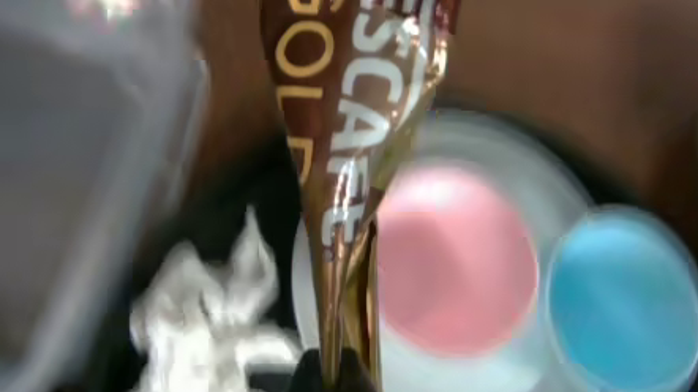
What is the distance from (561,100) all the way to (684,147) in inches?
3.81

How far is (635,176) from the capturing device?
34.8cm

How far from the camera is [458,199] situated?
0.717 feet

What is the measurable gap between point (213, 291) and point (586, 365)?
0.538 feet

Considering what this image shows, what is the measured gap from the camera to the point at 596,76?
1.205 feet

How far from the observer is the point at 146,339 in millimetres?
240

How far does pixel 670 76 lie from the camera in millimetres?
381

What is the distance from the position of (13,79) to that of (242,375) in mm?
199

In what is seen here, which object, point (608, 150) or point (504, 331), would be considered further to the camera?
point (608, 150)

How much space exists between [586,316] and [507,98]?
0.170 meters

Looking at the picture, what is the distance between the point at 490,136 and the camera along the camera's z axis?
312mm

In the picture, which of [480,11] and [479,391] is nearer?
[479,391]

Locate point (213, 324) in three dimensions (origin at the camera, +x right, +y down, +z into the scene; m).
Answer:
(-0.061, 0.058, 0.230)

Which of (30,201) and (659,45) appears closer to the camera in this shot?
(30,201)

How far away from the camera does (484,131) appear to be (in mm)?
310

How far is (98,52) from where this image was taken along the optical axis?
285 mm

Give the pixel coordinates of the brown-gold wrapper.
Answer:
(367, 100)

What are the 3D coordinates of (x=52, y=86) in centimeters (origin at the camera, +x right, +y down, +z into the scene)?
(-16.1, -6.0, 27.3)
